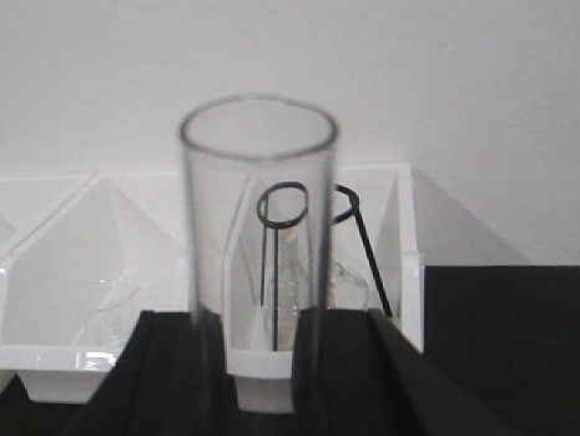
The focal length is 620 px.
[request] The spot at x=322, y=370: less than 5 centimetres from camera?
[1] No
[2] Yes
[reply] 1
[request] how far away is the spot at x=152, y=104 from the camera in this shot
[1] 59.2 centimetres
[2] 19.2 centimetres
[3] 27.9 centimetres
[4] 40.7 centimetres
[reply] 1
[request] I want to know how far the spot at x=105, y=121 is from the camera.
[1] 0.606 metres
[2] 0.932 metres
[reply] 1
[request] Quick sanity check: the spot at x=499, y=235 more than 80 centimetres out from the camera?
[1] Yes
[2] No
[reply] 2
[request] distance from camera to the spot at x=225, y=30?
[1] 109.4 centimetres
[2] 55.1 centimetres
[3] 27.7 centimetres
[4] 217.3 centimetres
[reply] 2
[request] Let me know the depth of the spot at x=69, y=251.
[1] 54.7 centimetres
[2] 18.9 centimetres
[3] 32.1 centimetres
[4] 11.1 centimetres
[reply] 1
